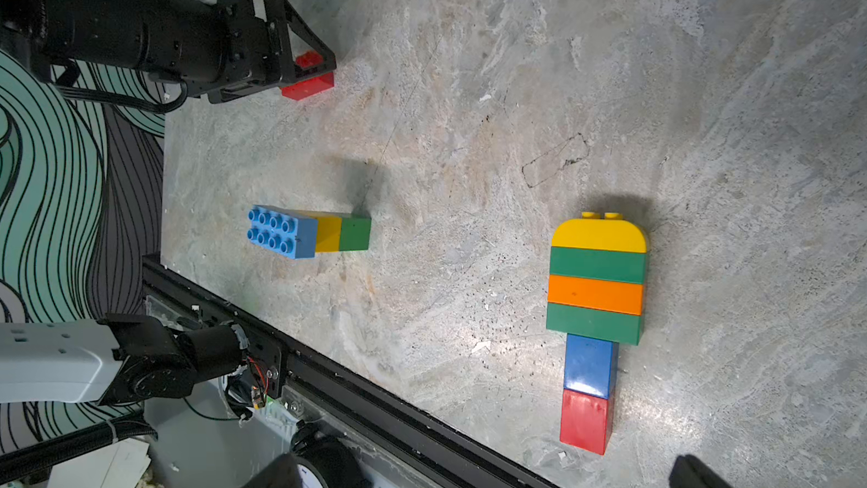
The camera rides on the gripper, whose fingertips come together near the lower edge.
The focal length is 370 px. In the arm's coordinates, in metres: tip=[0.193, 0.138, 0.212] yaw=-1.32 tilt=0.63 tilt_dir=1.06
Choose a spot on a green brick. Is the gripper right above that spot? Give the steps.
Green brick: pixel (600, 324)
Where the gripper would land: (606, 337)
Error right in the image ~ -0.004 m
Error up in the image ~ 0.008 m
Image right, in the arm's axes = (cos(yaw), sin(yaw)) = (cos(-1.32), sin(-1.32)) = (0.248, -0.969)
Image up, in the arm's axes = (-sin(yaw), cos(yaw)) = (0.969, 0.248)
Move = error right * image right + error up * image up = -0.004 * (0.248, -0.969) + 0.008 * (0.969, 0.248) = (0.007, 0.006) m
New position = tip + move = (0.193, 0.138) + (0.007, 0.006) = (0.200, 0.144) m
Length of the move = sqrt(0.007**2 + 0.006**2) = 0.009 m
Lined up (within 0.02 m)? 0.009 < 0.02, so yes
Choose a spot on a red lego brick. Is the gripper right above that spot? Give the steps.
Red lego brick: pixel (586, 412)
Where the gripper would land: (606, 337)
Error right in the image ~ -0.013 m
Error up in the image ~ -0.051 m
Image right, in the arm's axes = (cos(yaw), sin(yaw)) = (cos(-1.32), sin(-1.32)) = (0.248, -0.969)
Image up, in the arm's axes = (-sin(yaw), cos(yaw)) = (0.969, 0.248)
Move = error right * image right + error up * image up = -0.013 * (0.248, -0.969) + (-0.051) * (0.969, 0.248) = (-0.053, 0.000) m
New position = tip + move = (0.193, 0.138) + (-0.053, 0.000) = (0.140, 0.138) m
Length of the move = sqrt((-0.053)**2 + 0.000**2) = 0.053 m
Lined up (within 0.02 m)? 0.053 >= 0.02, so no
